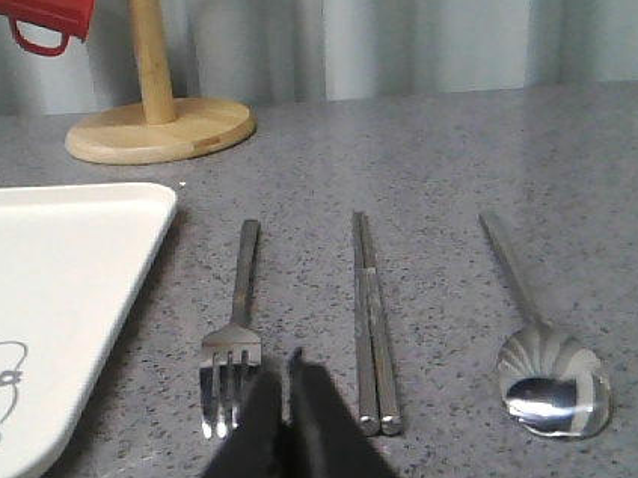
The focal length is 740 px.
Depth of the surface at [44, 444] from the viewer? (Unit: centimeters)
23.5 centimetres
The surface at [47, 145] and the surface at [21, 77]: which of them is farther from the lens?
the surface at [21, 77]
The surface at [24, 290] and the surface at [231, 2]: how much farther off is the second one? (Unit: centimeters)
27.4 centimetres
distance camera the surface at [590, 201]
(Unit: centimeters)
42.6 centimetres
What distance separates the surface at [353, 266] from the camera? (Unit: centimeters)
36.9 centimetres
